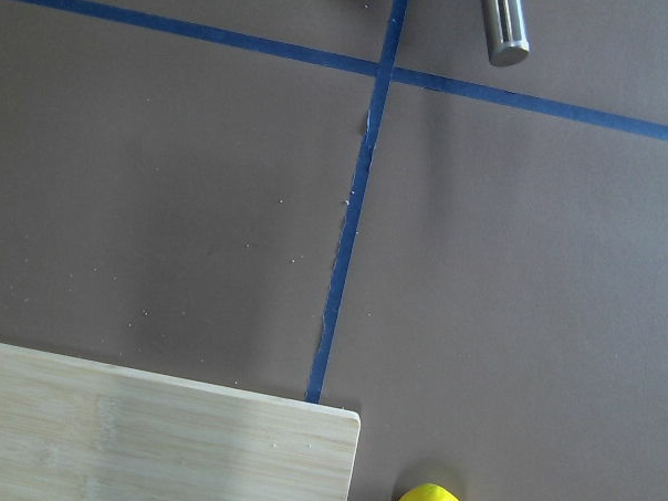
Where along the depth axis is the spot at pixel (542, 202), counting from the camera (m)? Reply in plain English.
The camera is 0.366 metres from the spot at pixel (542, 202).
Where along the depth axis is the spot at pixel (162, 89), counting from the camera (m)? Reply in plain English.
I'd say 0.365 metres.
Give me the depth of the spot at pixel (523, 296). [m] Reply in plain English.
Its depth is about 0.367 metres.
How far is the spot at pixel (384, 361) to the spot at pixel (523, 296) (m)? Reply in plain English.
0.110 metres or so.
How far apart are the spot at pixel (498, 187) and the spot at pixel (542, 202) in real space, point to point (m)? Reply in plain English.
0.033 metres
